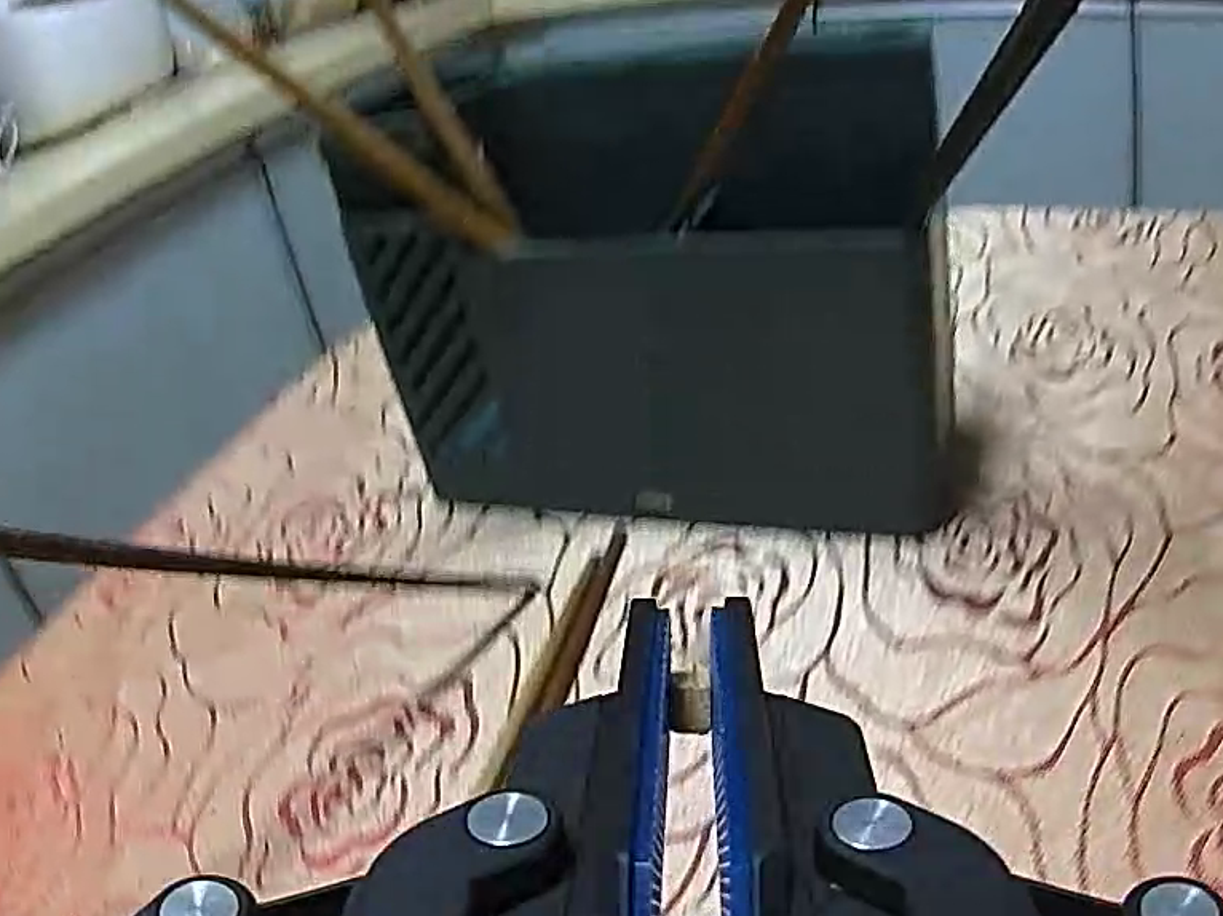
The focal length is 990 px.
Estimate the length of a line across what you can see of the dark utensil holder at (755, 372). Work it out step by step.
Real size ≈ 16.2 cm
Edges: (626, 60), (657, 514)
Apparent size = √((657 - 626)² + (514 - 60)²) = 455 px
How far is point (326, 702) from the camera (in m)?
0.306
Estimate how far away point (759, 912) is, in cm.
7.1
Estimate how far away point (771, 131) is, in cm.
31.4
